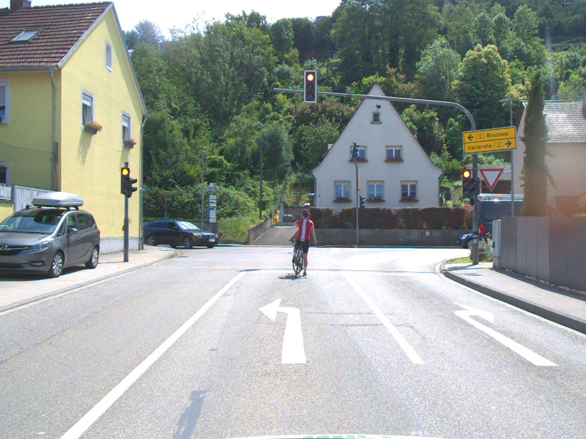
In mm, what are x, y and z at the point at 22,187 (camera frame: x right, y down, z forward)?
(-7957, -903, 17724)

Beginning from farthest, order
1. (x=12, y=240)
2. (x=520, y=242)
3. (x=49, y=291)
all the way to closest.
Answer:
(x=520, y=242), (x=12, y=240), (x=49, y=291)

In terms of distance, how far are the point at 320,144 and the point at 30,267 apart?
188 feet

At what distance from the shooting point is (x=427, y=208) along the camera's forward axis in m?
39.8

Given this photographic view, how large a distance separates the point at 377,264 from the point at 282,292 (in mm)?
7778

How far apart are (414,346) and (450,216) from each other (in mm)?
34217

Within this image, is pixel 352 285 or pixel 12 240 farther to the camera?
pixel 12 240

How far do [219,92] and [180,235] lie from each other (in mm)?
48735

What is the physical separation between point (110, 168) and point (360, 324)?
18.2m

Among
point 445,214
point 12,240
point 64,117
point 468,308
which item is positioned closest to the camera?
point 468,308

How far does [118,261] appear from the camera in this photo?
794 inches

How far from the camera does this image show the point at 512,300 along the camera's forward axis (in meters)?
11.2

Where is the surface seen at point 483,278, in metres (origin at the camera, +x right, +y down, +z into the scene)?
(4.50, 1.33, 13.81)

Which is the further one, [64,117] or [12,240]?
[64,117]

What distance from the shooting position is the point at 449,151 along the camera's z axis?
76.4 meters

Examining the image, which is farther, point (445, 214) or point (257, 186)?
point (257, 186)

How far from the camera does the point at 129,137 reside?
2666 cm

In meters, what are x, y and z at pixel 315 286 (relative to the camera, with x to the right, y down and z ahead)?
(0.50, 1.41, 13.01)

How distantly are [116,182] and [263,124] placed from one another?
56.3 m

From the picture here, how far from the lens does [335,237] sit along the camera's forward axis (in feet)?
133

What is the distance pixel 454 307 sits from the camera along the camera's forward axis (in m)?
10.2

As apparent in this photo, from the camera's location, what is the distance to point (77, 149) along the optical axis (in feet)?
69.7

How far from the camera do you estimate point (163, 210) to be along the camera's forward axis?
44.1 metres
